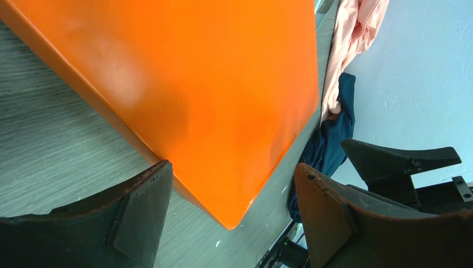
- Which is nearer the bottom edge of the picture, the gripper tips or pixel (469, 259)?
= pixel (469, 259)
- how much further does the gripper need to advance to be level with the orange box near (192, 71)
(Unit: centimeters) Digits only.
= 3.7
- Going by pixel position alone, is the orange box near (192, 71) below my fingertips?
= no
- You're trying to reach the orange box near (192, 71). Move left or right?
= left
